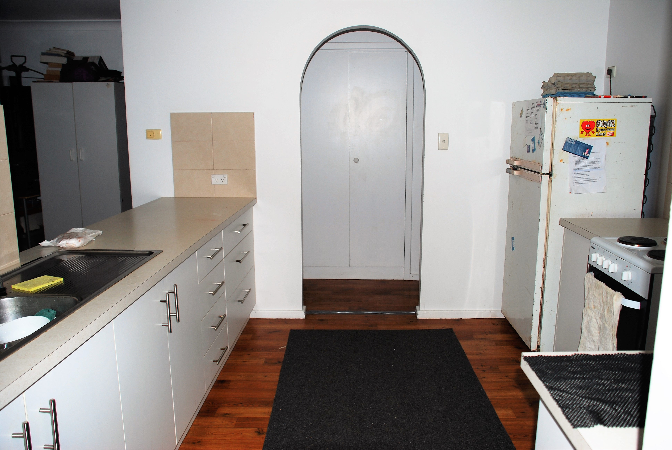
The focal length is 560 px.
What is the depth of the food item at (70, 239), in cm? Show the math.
Edges: (39, 243), (102, 231)
Real size ≈ 29.1 cm
Apparent size = √((102 − 39)² + (243 − 231)²) = 64 px
Depth = focal length × real size / apparent size = 560 × 29.1 / 64 = 254.6 cm
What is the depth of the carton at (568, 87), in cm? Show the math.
Edges: (541, 88), (594, 85)
Real size ≈ 32.7 cm
Apparent size = √((594 − 541)² + (88 − 85)²) = 53 px
Depth = focal length × real size / apparent size = 560 × 32.7 / 53 = 345.5 cm
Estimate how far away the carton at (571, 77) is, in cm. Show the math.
Edges: (549, 78), (595, 77)
Real size ≈ 27.8 cm
Apparent size = √((595 − 549)² + (78 − 77)²) = 46 px
Depth = focal length × real size / apparent size = 560 × 27.8 / 46 = 338.4 cm
